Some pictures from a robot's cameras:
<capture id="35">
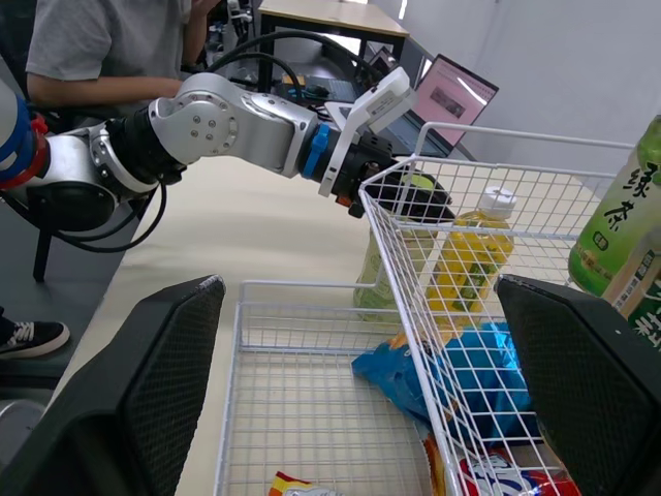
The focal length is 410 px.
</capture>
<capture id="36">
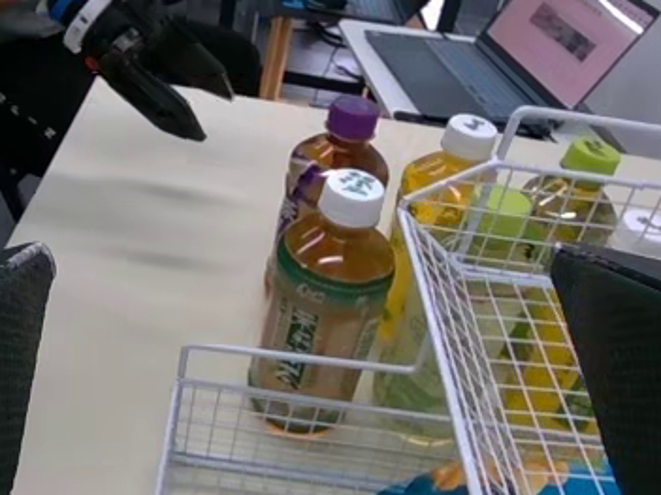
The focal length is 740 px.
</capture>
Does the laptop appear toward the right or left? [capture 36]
Right.
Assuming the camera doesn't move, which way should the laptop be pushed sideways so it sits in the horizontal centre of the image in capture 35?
Left.
